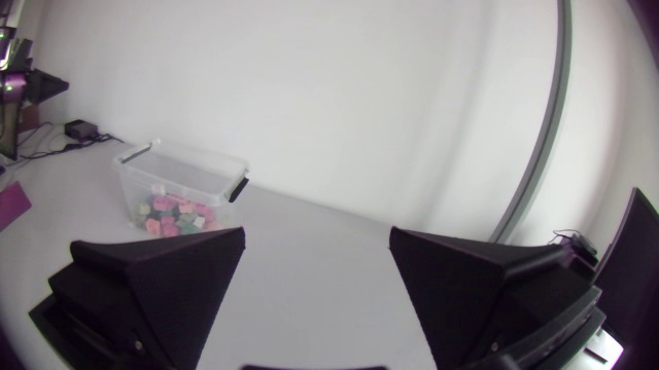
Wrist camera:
[request] Can the camera see the container right now?
[reply] Yes
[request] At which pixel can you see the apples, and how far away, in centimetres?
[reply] Apples not visible
